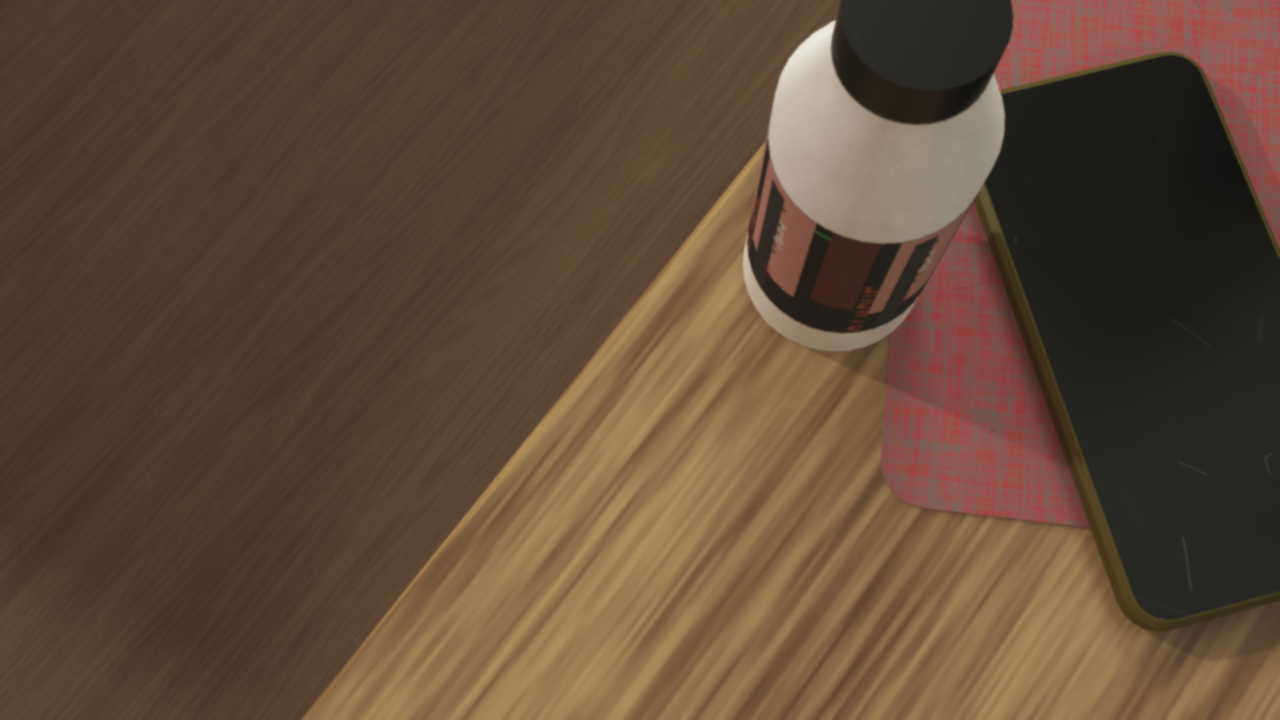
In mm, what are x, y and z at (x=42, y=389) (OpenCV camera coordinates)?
(-447, 22, 1043)

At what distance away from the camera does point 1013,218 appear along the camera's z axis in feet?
1.17

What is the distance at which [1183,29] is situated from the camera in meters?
0.38

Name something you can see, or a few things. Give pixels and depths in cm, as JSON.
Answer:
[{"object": "bottle", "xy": [873, 164], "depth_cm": 26.1}]

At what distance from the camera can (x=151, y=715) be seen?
0.97 m

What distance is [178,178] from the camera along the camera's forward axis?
1.09 m

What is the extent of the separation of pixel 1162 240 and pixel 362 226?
2.660 feet

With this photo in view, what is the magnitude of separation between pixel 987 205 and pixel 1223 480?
8.8cm

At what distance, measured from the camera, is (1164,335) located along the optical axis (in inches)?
13.63

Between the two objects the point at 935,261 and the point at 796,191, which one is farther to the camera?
the point at 935,261

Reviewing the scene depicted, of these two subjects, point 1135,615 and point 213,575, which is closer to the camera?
point 1135,615

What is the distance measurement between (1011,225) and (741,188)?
0.07 meters

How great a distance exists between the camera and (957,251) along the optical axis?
0.36m

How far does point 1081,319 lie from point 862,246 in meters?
0.09

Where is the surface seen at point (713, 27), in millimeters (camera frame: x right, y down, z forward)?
(60, -270, 1134)

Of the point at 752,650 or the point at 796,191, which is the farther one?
the point at 752,650

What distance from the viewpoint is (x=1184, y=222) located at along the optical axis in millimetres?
355

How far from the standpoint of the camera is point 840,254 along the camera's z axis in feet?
0.96
